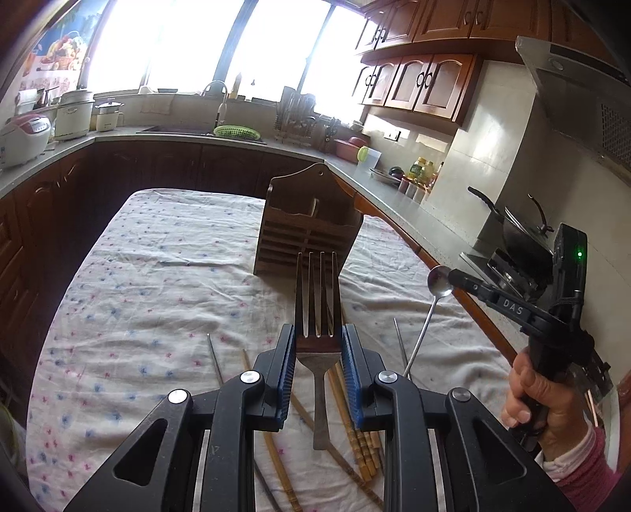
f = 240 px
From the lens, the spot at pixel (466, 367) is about 33.9 cm away.
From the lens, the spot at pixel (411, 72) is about 99.4 cm away.
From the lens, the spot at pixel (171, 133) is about 104.9 cm away.
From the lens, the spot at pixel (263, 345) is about 27.7 cm away.
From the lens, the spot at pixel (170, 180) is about 110.7 cm away.
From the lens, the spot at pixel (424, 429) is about 5.0 cm away.
